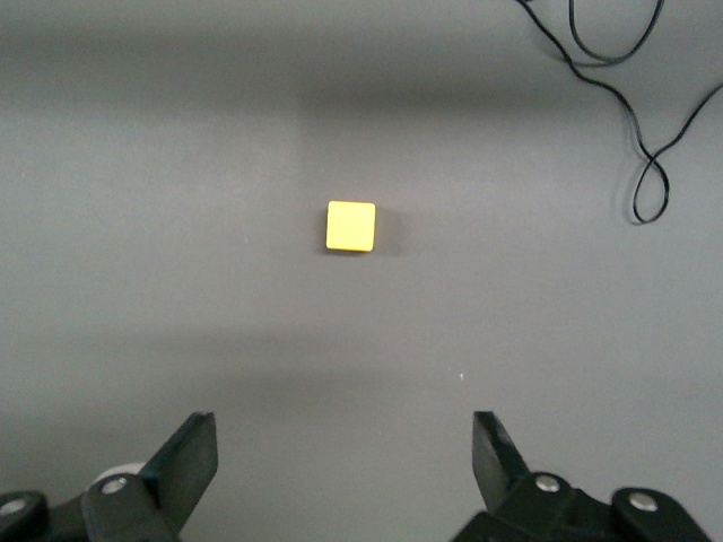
1. I'm curious how wide the yellow block located at 350,219 is.
A: 0.050 m B: 0.093 m
A
